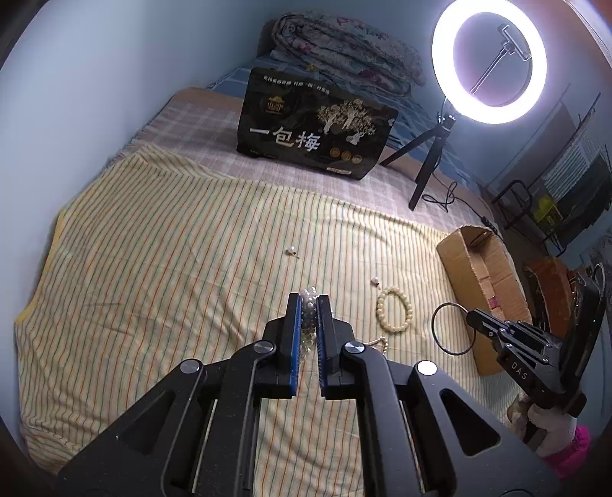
Operator: Is the spot at <309, 92> nearer the camera than the spot at <425, 230>, or is it the reverse?
Robot: spot at <309, 92>
Operator: Depth of the spot at <228, 195> from the viewer in centimeters? Number only.
Robot: 29.4
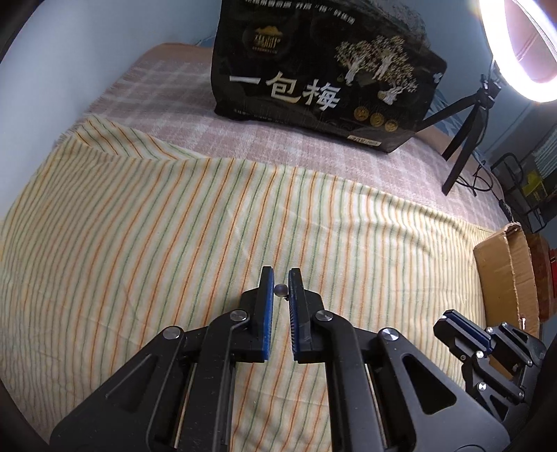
Operator: Is the spot at <158, 235> nearer the camera than the spot at <376, 241>, or is it the reverse?
Robot: spot at <158, 235>
Operator: Depth of the spot at <321, 182> from the viewer in centimeters? Number only.
Robot: 19.1
